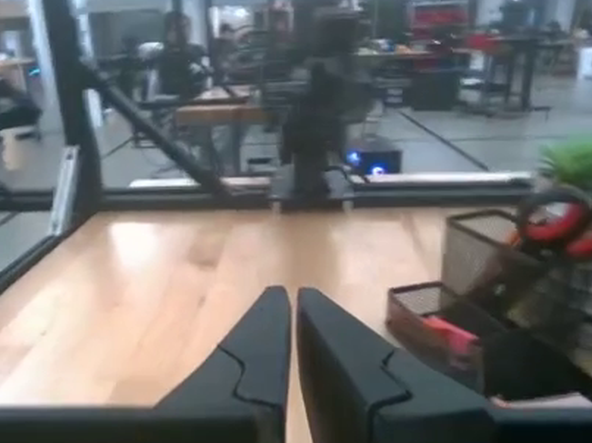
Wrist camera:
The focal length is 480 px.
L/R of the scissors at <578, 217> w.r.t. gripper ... Right.
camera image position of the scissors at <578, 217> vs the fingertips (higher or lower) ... Higher.
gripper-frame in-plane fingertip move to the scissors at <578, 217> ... 19 centimeters to the right; 4 centimeters down.
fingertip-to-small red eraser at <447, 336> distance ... 30 centimeters.
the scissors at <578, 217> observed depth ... 29 centimeters.
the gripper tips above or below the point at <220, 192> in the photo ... Below.
